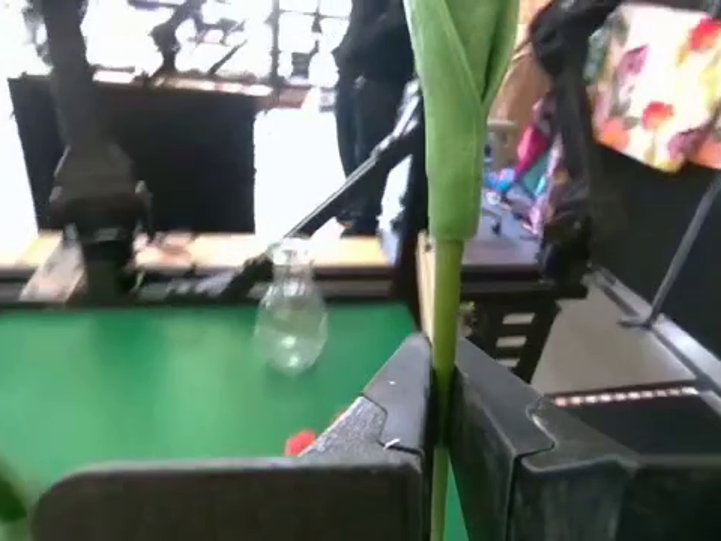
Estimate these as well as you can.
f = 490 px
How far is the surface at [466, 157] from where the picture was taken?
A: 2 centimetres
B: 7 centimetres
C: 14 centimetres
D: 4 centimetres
B

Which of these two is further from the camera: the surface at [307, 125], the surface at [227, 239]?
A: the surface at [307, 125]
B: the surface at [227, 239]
A

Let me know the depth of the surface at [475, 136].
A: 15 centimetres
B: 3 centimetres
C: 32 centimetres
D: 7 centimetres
D

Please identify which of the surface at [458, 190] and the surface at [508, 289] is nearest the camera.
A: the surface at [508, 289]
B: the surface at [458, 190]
B

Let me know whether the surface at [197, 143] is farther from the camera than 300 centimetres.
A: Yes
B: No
B

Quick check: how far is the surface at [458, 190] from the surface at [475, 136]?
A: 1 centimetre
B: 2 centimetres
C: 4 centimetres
A

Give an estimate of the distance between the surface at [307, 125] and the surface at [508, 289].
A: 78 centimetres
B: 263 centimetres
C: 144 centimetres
B

